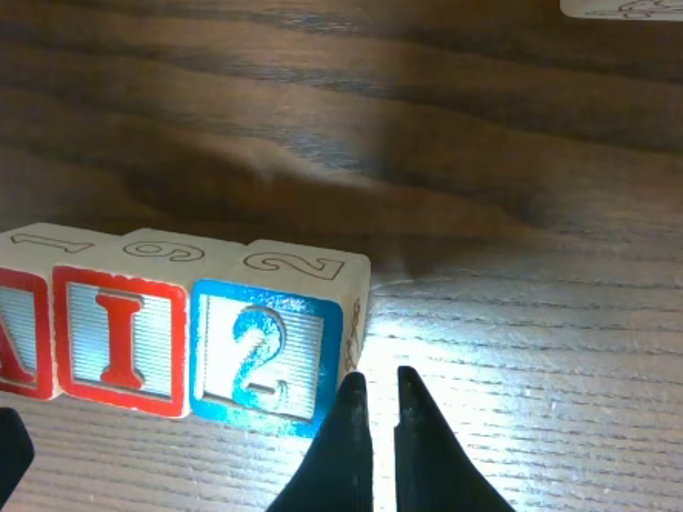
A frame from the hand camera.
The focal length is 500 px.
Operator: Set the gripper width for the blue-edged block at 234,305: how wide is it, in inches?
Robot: It's about 1.1 in across.
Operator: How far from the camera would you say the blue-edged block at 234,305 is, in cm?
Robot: The depth is 9.2 cm.
